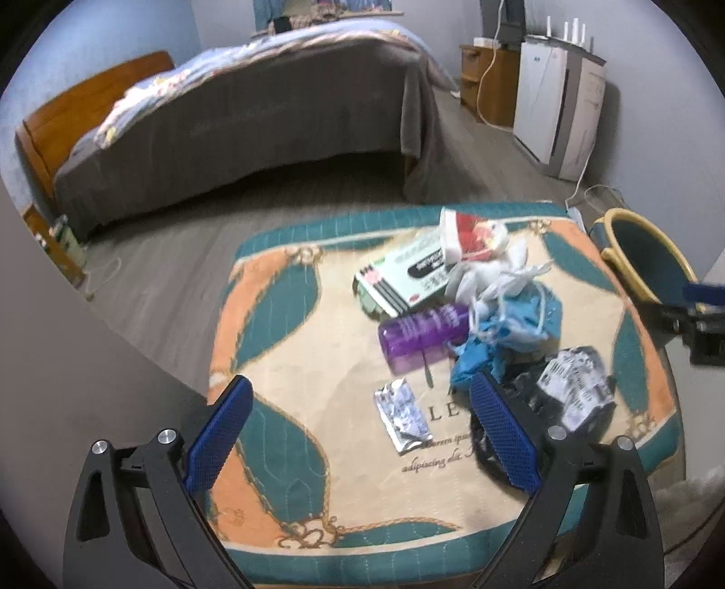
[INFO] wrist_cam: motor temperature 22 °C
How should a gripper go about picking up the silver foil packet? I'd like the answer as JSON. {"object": "silver foil packet", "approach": "come down from above with the fingers on either side of its narrow width", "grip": "close gently so the foil is not crushed or torn", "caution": "it lies nearly flat, so keep the fingertips low without pressing hard on the surface"}
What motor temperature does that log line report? The log line reports a motor temperature of 22 °C.
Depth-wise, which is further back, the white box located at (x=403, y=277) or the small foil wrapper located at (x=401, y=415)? the white box
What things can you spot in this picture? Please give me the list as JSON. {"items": ["bed", "patterned tabletop covering", "purple cylindrical container", "silver foil packet", "white and green box", "crumpled blue item", "crumpled white item", "red and white item", "black plastic bag with a white label", "tall white box-shaped unit", "wooden drawer unit", "yellow-rimmed basket or bin", "gripper fingers with blue pads"]}
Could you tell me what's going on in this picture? A gripper with blue-padded fingers is held over a patterned surface scattered with small items and packaging, with a bed and some furniture in the room behind.
